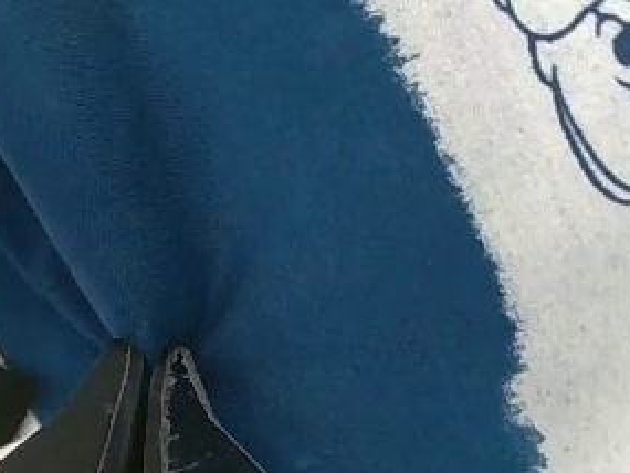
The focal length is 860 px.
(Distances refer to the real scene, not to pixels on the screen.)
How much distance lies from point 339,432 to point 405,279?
3.1 centimetres

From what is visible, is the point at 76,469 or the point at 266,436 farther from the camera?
the point at 266,436

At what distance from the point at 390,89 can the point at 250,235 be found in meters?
0.04

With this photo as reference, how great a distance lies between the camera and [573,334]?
0.561ft

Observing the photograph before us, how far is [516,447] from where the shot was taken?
0.547 feet

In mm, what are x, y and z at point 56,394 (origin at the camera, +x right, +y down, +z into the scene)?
(-51, 31, 166)

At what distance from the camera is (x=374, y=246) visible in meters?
0.17

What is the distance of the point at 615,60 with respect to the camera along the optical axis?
7.00 inches

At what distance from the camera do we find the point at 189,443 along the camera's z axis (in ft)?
0.32

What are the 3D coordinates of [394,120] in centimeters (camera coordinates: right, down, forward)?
(1.5, -2.3, 17.3)

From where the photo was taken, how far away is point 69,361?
0.17 metres

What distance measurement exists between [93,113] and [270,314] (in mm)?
51

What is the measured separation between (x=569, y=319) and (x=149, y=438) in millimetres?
99

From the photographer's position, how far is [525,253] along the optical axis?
0.564ft

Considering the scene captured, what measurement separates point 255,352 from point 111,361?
1.54 inches

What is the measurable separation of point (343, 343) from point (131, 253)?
0.04m

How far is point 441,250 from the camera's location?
17.0 centimetres

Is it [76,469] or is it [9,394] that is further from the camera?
[9,394]

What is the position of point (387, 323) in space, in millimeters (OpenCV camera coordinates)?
(13, 16, 166)

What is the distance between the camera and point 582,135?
17.6 cm
